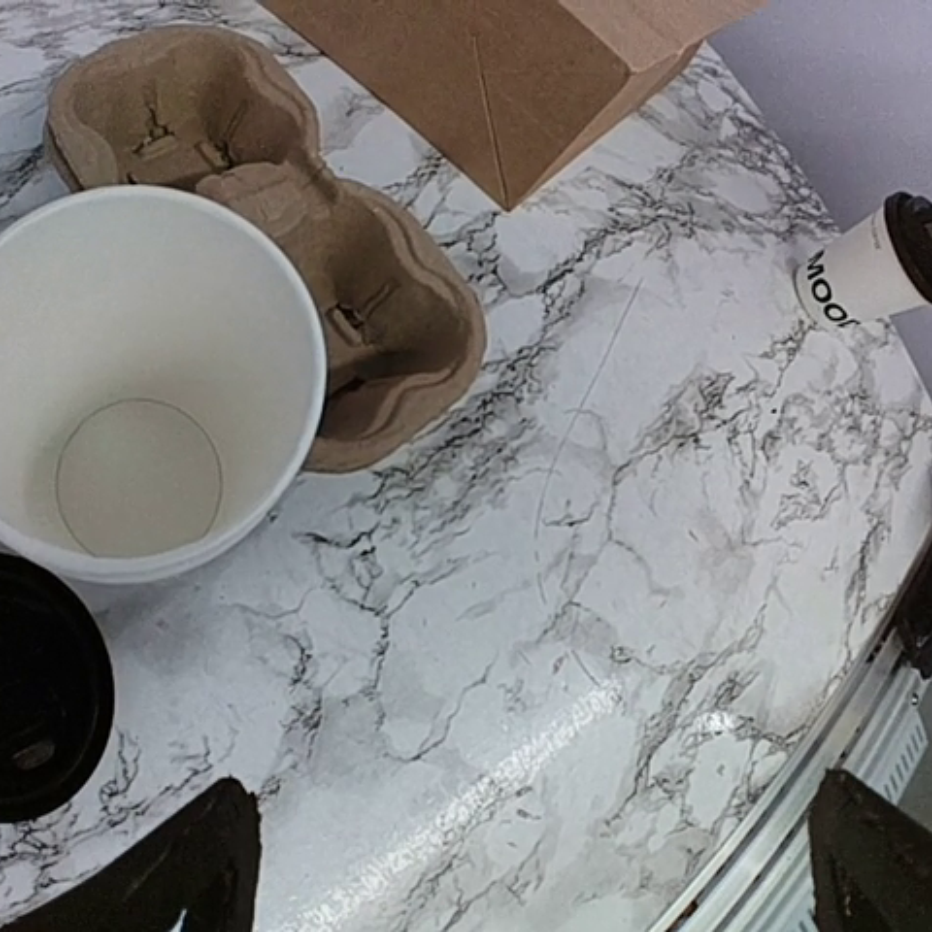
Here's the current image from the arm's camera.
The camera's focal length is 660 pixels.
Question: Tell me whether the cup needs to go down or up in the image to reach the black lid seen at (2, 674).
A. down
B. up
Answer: A

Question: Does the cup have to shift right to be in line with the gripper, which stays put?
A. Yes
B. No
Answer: A

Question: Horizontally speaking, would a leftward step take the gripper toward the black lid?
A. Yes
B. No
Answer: A

